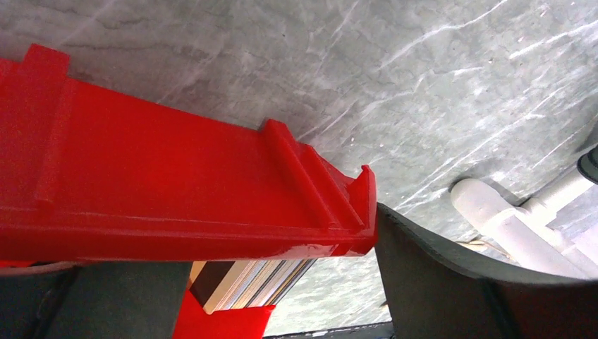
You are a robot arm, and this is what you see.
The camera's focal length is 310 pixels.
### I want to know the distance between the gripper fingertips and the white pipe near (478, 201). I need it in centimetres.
19.3 centimeters

